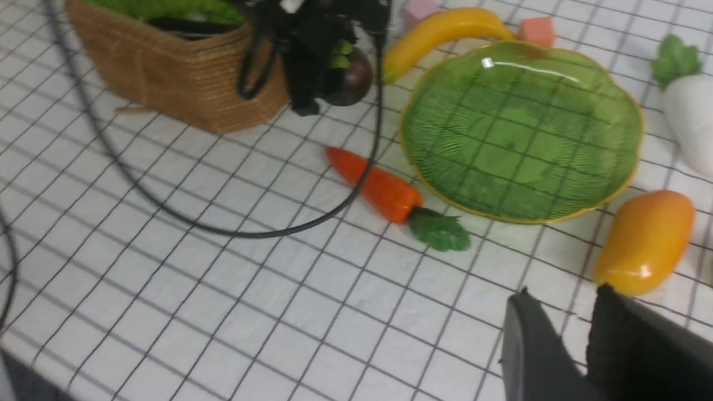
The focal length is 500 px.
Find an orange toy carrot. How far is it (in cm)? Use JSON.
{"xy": [392, 196], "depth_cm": 50.3}
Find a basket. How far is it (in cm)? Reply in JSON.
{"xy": [171, 73], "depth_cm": 54.5}
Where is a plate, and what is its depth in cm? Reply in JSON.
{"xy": [521, 128], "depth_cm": 58.1}
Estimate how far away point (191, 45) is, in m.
0.52
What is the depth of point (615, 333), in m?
0.10
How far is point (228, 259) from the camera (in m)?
0.52
